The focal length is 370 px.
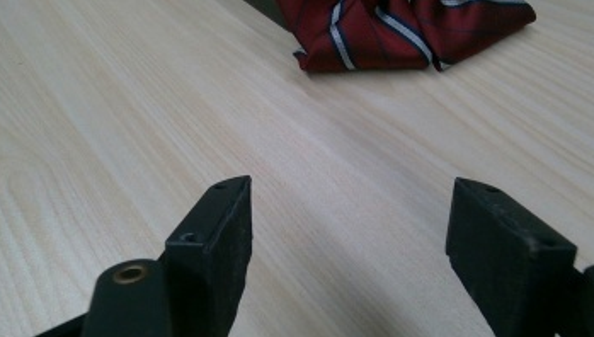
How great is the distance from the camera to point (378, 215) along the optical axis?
159 mm

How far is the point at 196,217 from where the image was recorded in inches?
3.09

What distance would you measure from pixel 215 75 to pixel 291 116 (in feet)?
0.171

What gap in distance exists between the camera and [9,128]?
0.199 m

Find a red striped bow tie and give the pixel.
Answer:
[397, 9]

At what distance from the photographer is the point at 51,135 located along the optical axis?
0.194 metres

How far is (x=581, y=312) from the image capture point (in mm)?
61

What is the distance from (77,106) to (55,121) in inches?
0.52

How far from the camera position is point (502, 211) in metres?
0.076

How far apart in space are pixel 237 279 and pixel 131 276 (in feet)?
0.086

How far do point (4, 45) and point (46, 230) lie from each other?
138 mm

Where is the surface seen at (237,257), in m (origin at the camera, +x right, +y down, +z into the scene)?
(-0.014, 0.021, 0.086)

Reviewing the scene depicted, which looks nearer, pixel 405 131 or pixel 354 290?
pixel 354 290

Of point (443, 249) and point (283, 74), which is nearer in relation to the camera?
point (443, 249)

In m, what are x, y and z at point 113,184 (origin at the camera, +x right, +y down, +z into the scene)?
(-0.086, 0.008, 0.177)

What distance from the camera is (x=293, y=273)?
15.0cm

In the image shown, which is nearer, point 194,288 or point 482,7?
point 194,288

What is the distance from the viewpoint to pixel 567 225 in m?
0.151
